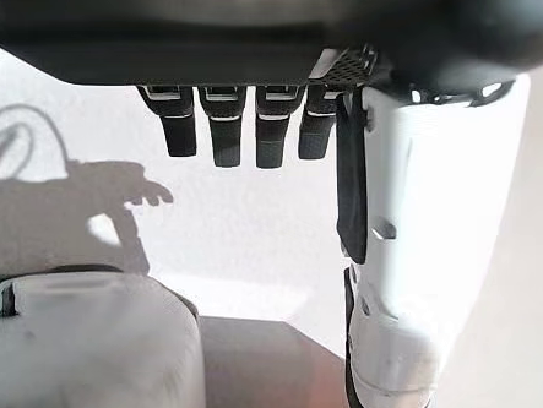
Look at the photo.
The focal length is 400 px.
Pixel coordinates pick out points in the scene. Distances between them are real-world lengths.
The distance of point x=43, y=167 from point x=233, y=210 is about 0.29m.
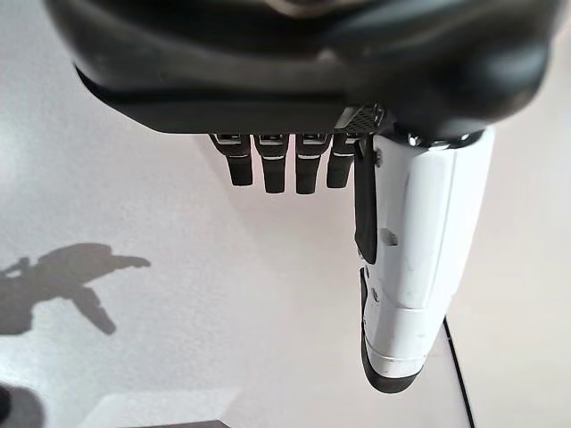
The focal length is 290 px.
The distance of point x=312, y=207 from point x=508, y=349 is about 1.06m.
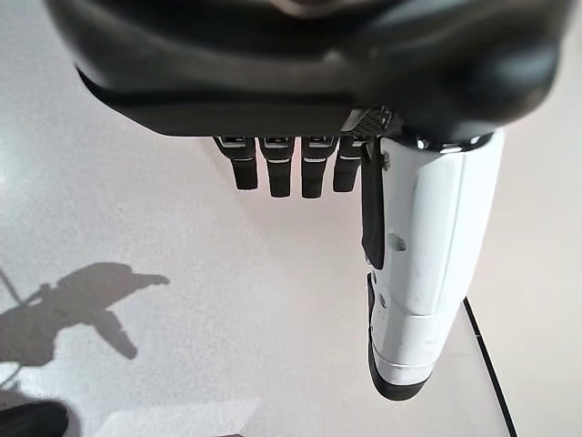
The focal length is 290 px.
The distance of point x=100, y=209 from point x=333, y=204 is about 0.78m.
